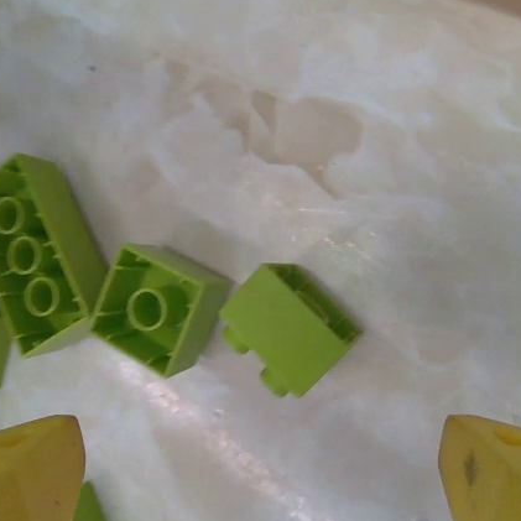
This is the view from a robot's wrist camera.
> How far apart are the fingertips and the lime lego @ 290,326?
about 3.8 centimeters
